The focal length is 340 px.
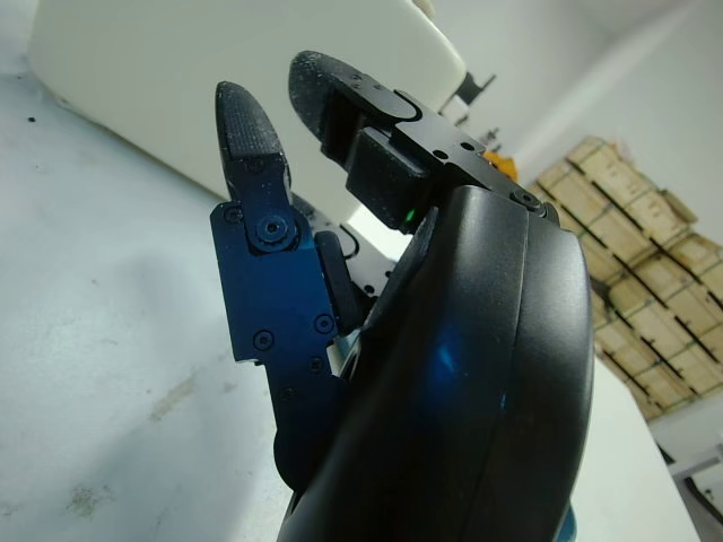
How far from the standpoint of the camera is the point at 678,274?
2465 mm

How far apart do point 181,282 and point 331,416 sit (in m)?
0.16

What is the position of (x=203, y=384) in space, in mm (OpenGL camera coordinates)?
(-71, -58, -166)

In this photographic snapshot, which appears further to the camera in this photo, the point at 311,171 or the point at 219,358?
the point at 311,171

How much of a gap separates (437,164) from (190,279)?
166mm

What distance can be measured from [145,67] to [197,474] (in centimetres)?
22.5

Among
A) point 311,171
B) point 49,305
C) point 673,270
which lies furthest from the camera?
point 673,270

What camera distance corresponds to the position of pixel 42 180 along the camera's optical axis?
0.18 meters

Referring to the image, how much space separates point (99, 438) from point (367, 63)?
229mm

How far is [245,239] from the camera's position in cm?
7.3

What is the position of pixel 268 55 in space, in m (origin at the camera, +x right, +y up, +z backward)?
(-0.048, 0.125, -0.203)

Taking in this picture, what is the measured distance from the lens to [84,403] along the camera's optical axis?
132 mm

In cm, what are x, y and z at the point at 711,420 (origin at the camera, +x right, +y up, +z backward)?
(299.7, -128.9, -268.0)

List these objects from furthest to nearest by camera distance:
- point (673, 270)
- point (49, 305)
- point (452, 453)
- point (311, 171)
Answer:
point (673, 270), point (311, 171), point (49, 305), point (452, 453)

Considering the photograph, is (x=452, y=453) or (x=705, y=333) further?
(x=705, y=333)

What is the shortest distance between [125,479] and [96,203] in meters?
0.15

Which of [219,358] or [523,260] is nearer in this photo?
[523,260]

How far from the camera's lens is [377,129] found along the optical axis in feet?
0.31

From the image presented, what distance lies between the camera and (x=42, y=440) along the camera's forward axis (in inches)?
4.59

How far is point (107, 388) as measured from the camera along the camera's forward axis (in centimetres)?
14.0

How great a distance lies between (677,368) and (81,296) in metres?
3.81

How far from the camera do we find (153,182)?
9.18 inches

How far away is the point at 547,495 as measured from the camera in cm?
4.9
